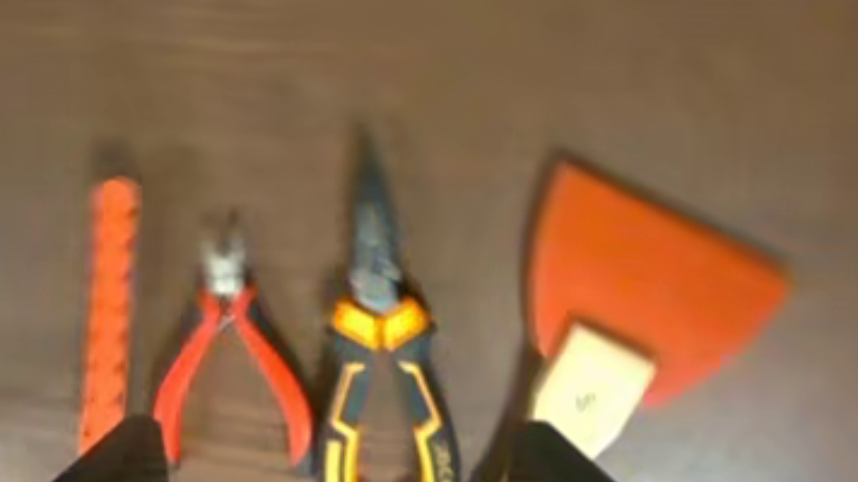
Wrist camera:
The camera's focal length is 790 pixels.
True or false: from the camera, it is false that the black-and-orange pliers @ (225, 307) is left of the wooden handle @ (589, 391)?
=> False
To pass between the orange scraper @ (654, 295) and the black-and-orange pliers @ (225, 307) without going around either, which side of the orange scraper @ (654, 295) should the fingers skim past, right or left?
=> Left
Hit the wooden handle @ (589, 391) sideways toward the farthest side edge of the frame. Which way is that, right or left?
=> Left
